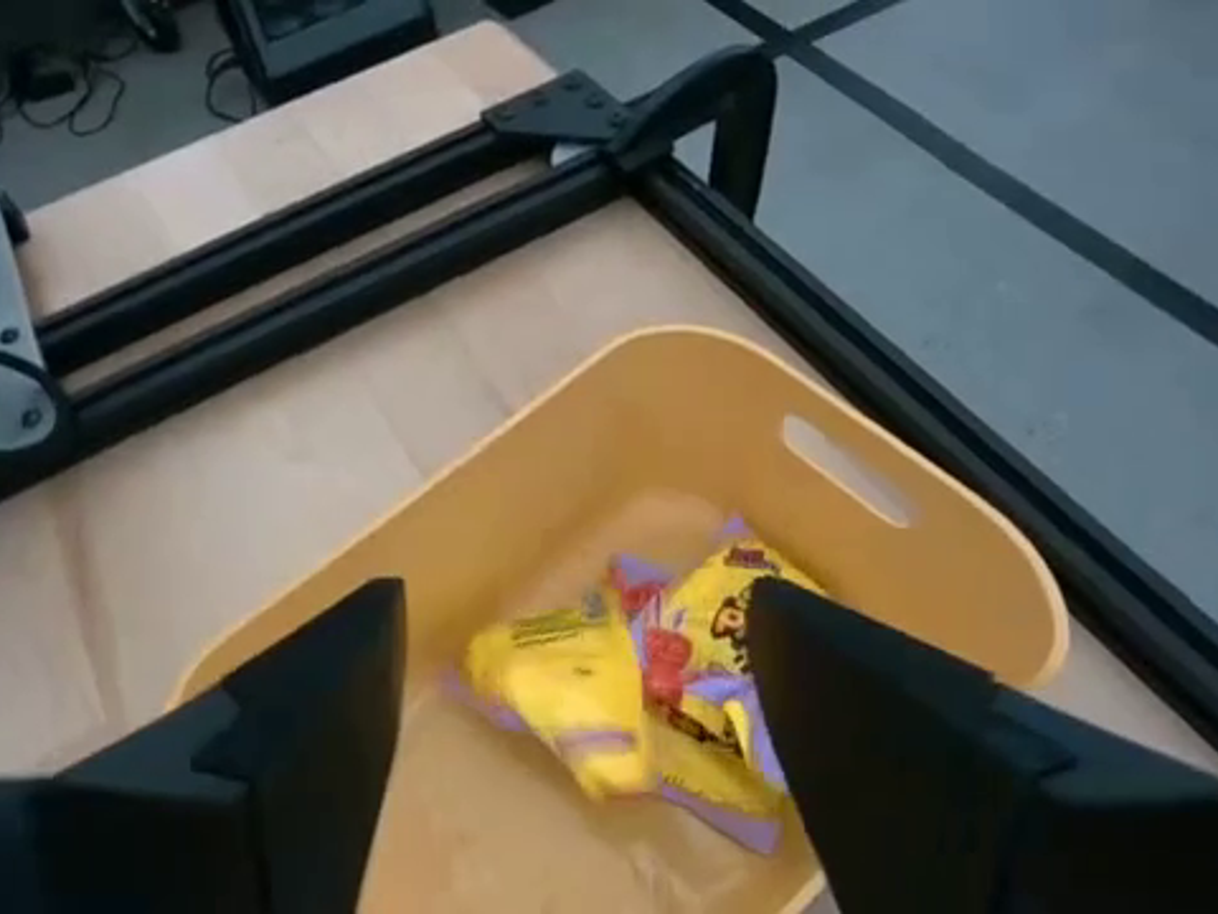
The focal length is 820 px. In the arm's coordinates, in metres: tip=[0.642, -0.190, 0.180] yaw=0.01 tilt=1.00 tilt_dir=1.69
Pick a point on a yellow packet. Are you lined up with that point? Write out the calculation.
Yellow packet: at (554, 668)
Spot straight below the gripper: (624, 854)
Offset right in the picture ≈ -0.016 m
Offset up in the picture ≈ 0.047 m
Picture right, in the arm's axes = (cos(yaw), sin(yaw)) = (cos(0.01), sin(0.01)) = (1.000, 0.010)
Picture up, in the arm's axes = (-sin(yaw), cos(yaw)) = (-0.010, 1.000)
Move = offset right × picture right + offset up × picture up = -0.016 × (1.000, 0.010) + 0.047 × (-0.010, 1.000) = (-0.016, 0.047) m
Goal = tip + move = (0.642, -0.190) + (-0.016, 0.047) = (0.626, -0.143) m
Distance to move = √((-0.016)² + 0.047²) = 0.050 m
Lined up (within 0.02 m)? 0.050 ≥ 0.02, so no
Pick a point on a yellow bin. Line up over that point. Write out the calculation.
Yellow bin: at (683, 435)
Spot straight below the gripper: (624, 854)
Offset right in the picture ≈ 0.031 m
Offset up in the picture ≈ 0.123 m
Picture right, in the arm's axes = (cos(yaw), sin(yaw)) = (cos(0.01), sin(0.01)) = (1.000, 0.010)
Picture up, in the arm's axes = (-sin(yaw), cos(yaw)) = (-0.010, 1.000)
Move = offset right × picture right + offset up × picture up = 0.031 × (1.000, 0.010) + 0.123 × (-0.010, 1.000) = (0.030, 0.123) m
Goal = tip + move = (0.642, -0.190) + (0.030, 0.123) = (0.672, -0.067) m
Distance to move = √(0.030² + 0.123²) = 0.127 m
Lined up already (within 0.02 m)? 0.127 ≥ 0.02, so no
